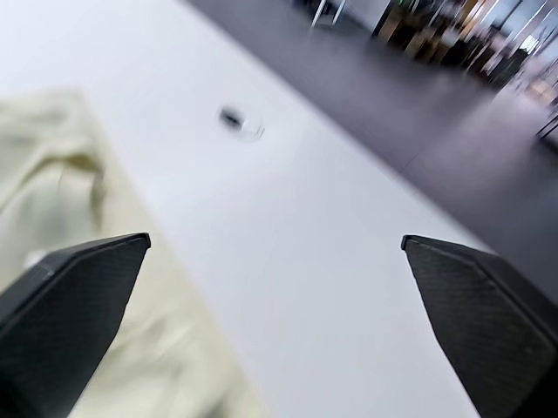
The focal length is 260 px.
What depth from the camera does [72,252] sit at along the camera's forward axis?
0.066 meters

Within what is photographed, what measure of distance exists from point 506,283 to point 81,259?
0.099 m

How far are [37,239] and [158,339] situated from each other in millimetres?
94

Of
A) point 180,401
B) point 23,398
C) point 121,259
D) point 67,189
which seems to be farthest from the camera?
point 67,189

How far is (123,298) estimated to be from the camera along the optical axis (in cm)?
8.5

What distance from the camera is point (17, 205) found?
162 millimetres

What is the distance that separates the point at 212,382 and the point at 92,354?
0.093m

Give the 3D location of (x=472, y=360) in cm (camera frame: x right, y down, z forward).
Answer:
(4.8, 3.4, 6.5)

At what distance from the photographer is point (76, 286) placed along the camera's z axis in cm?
6.3

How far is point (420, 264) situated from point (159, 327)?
13.8 centimetres

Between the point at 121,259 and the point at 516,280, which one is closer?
the point at 516,280

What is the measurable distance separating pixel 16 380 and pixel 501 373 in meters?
0.096

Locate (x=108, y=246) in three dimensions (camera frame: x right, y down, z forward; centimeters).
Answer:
(-5.0, 0.7, 7.7)

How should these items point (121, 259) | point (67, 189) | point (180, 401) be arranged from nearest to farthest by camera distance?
point (121, 259), point (180, 401), point (67, 189)

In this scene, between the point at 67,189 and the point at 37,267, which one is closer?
the point at 37,267

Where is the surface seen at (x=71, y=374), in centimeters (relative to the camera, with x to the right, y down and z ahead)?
(-4.9, 3.6, 6.1)

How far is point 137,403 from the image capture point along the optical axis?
0.417ft

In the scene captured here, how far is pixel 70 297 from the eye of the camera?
0.061 m

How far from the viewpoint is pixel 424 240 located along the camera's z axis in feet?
0.299

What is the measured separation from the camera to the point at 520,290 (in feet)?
0.184

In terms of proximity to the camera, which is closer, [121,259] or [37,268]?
[37,268]

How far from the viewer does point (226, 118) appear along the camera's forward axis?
307 millimetres

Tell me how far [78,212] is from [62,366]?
0.489 ft
